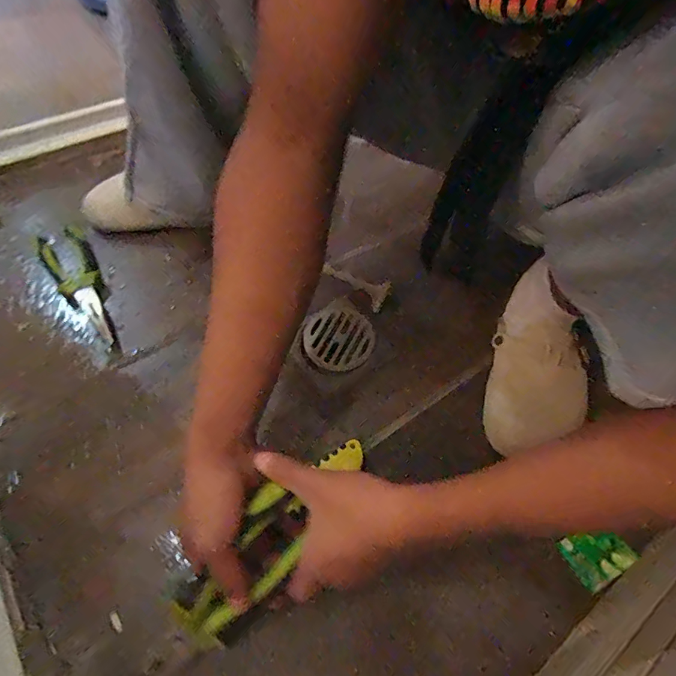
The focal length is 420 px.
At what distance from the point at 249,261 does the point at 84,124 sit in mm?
551

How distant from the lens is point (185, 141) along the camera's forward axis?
1.217 ft

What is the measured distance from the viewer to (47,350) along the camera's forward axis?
0.489 m

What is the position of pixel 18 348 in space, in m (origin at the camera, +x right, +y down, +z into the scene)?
(-0.365, 0.012, 0.482)

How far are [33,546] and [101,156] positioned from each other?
1.879ft

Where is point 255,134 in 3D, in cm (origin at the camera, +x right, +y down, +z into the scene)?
(-5.3, -13.1, 27.1)

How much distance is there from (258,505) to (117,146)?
64.7cm

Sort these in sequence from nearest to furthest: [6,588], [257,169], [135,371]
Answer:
[257,169]
[6,588]
[135,371]

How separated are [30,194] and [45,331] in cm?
27.5

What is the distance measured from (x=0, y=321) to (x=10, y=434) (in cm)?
15.6

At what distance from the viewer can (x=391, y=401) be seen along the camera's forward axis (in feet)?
1.574

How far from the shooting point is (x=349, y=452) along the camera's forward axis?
417 millimetres

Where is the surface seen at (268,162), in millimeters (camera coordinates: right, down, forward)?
(-47, -118, 284)

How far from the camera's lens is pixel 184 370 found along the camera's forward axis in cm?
48.4

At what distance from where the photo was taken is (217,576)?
0.991 feet

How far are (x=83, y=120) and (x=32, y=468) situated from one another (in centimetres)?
53.3

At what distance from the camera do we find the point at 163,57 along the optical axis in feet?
1.032

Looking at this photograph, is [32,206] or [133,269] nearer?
[133,269]

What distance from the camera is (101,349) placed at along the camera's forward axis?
478 millimetres

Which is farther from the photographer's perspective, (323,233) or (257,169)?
(323,233)

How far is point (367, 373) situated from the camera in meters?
0.494

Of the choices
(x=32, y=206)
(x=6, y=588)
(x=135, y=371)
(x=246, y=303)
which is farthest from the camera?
(x=32, y=206)

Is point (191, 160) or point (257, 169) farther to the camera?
point (191, 160)
